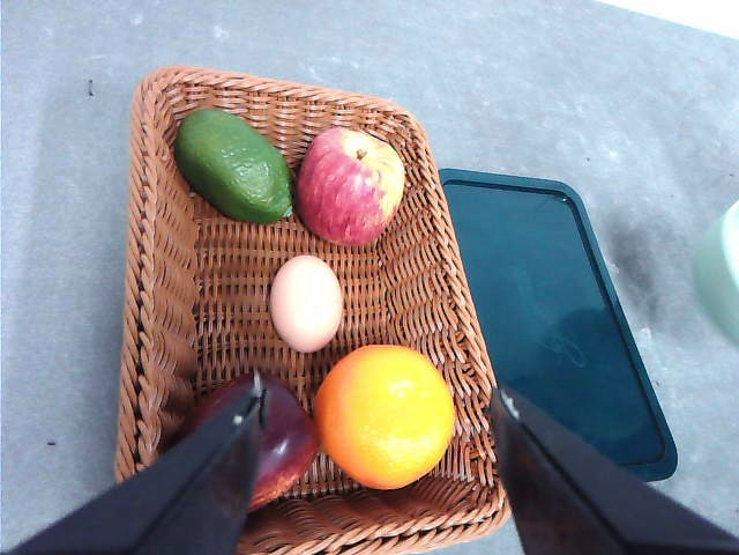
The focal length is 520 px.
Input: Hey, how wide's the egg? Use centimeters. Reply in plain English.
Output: A grasp on the egg requires a jaw opening of about 4.3 centimeters.
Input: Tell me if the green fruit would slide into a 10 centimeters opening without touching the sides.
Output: Yes.
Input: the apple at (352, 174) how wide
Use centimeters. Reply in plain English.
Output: Width-wise, the apple at (352, 174) comes in at 6.8 centimeters.
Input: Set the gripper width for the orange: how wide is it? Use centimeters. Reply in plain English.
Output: The orange has a width of 7.4 centimeters.
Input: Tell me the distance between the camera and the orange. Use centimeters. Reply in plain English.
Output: The camera sees the orange at a depth of 27.0 centimeters.
